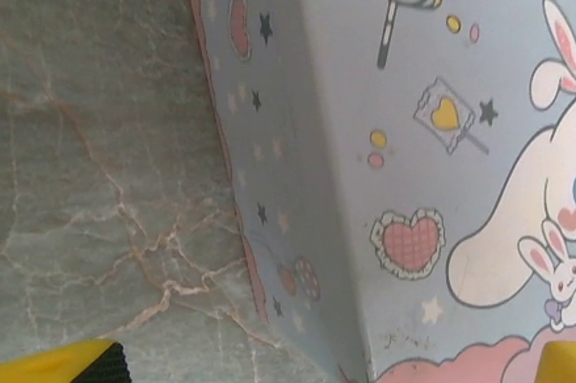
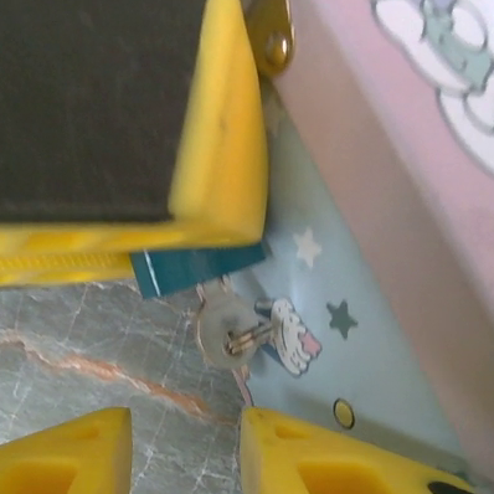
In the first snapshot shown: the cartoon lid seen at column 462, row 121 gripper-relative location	Right by 1.1 inches, up by 1.3 inches, forward by 1.5 inches.
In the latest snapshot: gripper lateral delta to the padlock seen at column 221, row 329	Right by 0.3 inches.
